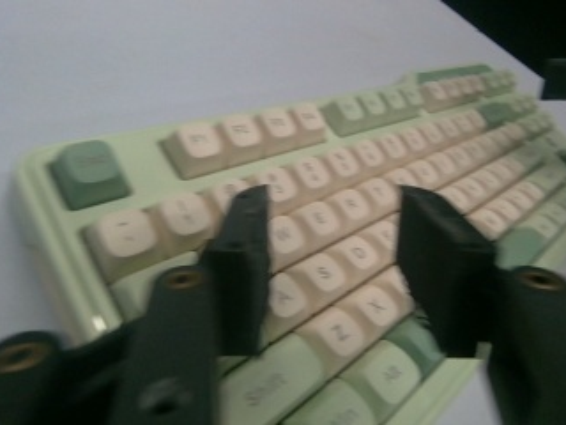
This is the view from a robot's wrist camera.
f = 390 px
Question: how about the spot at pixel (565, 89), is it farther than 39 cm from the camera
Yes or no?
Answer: No

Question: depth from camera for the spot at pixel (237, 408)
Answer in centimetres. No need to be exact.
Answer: ~10 cm

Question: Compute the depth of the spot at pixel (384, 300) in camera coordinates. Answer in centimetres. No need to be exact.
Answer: ~13 cm

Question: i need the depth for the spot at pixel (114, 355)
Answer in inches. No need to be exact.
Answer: ~3 in

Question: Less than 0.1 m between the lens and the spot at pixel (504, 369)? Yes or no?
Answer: Yes

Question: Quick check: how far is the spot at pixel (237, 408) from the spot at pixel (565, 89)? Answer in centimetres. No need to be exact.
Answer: ~25 cm

